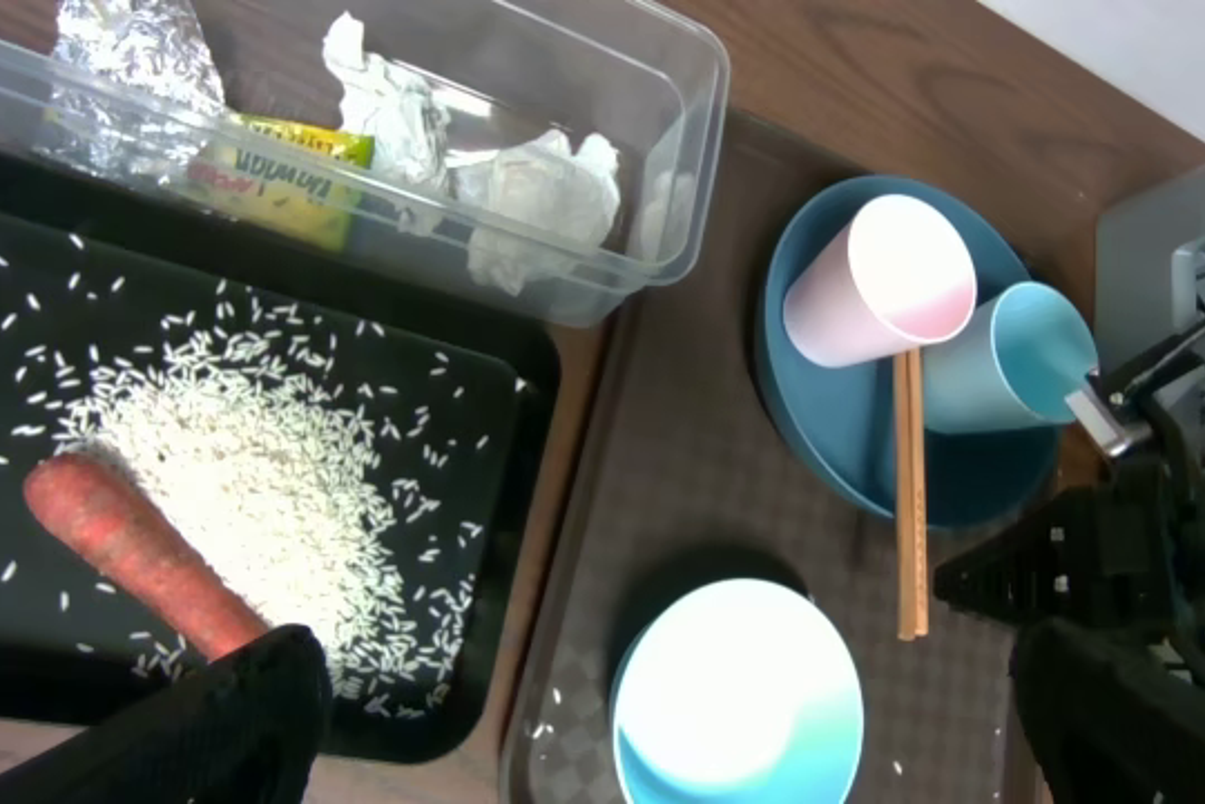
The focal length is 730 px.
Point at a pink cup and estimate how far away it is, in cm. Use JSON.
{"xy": [880, 300], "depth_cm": 35.4}
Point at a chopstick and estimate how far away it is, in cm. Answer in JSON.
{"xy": [911, 501], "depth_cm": 36.5}
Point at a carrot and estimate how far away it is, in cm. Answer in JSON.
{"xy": [97, 514], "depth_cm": 26.2}
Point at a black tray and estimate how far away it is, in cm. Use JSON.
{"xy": [18, 202], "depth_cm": 29.3}
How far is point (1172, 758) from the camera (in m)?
0.068
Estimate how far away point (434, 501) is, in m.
0.330
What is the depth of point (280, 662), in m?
0.085
